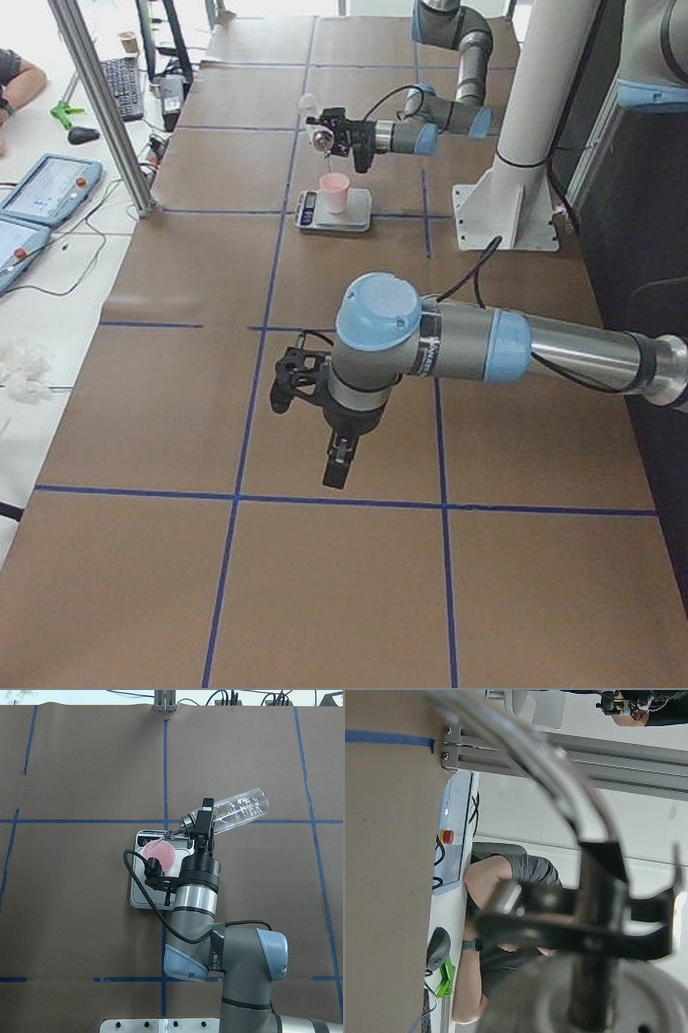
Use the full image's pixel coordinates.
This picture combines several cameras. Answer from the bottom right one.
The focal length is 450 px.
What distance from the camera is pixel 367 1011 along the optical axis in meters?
0.492

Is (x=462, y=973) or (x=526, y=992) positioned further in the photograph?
(x=462, y=973)

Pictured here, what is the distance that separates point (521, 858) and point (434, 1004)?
49.0 cm

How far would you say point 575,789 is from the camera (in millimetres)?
196

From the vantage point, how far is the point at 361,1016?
18.97 inches

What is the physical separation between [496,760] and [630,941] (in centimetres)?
43.3

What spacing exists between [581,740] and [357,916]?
323mm

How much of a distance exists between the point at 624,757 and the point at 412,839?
27.5 cm

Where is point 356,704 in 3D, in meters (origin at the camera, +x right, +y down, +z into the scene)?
(-0.128, -0.126, 0.361)

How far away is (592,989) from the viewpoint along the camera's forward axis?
17.8 cm

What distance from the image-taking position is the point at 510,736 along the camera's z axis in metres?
0.233

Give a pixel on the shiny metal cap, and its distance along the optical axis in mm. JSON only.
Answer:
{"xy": [529, 1017], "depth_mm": 195}

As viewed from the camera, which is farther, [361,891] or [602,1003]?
[361,891]

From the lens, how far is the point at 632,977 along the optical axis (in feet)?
0.665

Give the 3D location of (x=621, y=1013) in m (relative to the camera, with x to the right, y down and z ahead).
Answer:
(0.044, 0.063, 0.190)

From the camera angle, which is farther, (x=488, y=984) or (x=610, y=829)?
(x=488, y=984)

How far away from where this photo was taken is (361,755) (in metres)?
0.383

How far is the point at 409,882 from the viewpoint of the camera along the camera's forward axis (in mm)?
555
